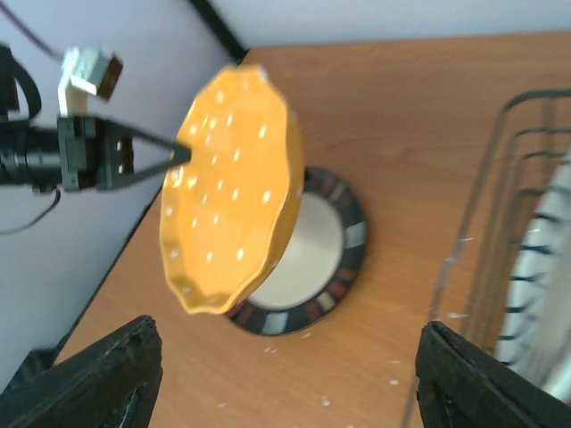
Given the fingertips' 0.5 metres straight-line range, does the dish rack @ x=528, y=144 lie out of range? (yes/no) Answer: No.
Taking the dish rack @ x=528, y=144 as the fixed target, in which direction, right or left, must the orange plate @ x=228, y=216 travel within the frame? Answer: right
The dish rack @ x=528, y=144 won't move. To reach it, does the orange plate @ x=228, y=216 go up or down in the image? Answer: up
Does 0.12 metres of forward motion overshoot the orange plate @ x=228, y=216, in terms of where the gripper's fingertips end up? (yes/no) Answer: No.
